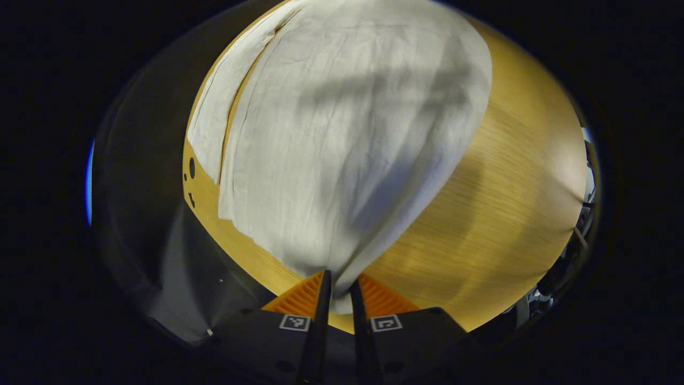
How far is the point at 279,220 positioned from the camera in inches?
5.90

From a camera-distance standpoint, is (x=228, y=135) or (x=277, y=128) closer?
(x=277, y=128)

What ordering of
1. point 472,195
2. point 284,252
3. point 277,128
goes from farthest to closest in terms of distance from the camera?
1. point 284,252
2. point 277,128
3. point 472,195

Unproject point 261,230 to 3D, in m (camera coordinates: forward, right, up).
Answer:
(0.168, -0.087, -0.042)

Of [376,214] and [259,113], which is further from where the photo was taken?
[259,113]

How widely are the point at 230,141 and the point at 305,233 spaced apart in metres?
0.153

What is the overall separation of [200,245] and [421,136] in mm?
594

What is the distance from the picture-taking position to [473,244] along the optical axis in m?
0.082

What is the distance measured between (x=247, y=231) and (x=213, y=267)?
1.312ft

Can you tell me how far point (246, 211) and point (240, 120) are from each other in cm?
12.0

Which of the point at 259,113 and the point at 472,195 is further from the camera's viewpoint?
the point at 259,113

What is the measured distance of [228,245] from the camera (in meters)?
0.240

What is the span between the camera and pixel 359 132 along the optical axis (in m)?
0.101

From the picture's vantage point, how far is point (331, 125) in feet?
0.353

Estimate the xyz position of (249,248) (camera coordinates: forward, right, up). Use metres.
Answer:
(0.203, -0.127, -0.083)

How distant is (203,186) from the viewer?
0.802ft

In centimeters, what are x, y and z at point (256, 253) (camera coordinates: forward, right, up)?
(19.7, -11.5, -8.8)

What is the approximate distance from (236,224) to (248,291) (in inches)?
16.27

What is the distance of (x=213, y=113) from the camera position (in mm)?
186

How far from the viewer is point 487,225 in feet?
0.249

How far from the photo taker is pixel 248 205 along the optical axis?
0.556ft

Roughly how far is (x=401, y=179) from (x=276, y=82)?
5.87 inches

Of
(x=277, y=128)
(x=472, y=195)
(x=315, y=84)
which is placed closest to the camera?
(x=472, y=195)
